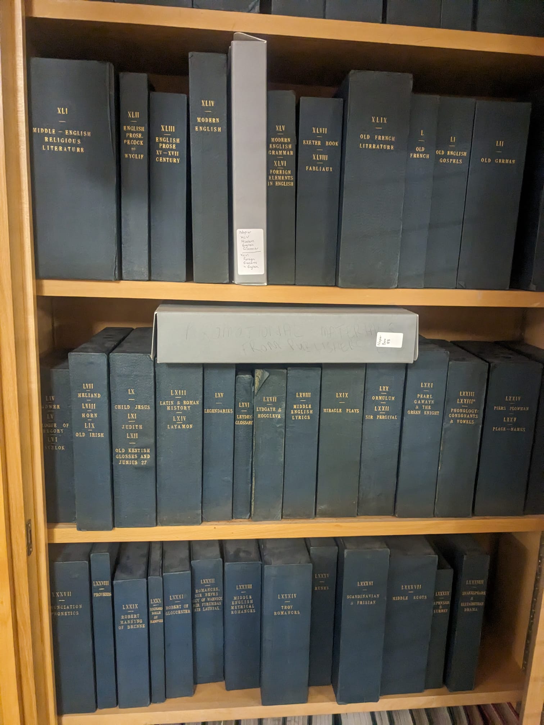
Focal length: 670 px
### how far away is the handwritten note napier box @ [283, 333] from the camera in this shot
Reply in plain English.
Seen from the camera, the handwritten note napier box @ [283, 333] lies at a depth of 78 cm.

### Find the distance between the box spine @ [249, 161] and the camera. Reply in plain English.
By my estimate, the box spine @ [249, 161] is 74 cm from the camera.

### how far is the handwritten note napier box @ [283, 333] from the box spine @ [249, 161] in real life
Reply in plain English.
Straight-line distance, the box spine @ [249, 161] to the handwritten note napier box @ [283, 333]: 20 cm.

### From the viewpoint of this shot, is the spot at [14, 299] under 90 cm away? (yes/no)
yes

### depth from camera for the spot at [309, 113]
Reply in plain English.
From the viewpoint of this photo, the spot at [309, 113] is 77 cm away.

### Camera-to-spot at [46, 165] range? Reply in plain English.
The spot at [46, 165] sits 74 cm from the camera.

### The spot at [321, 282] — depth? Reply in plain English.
Measured from the camera, the spot at [321, 282] is 81 cm away.

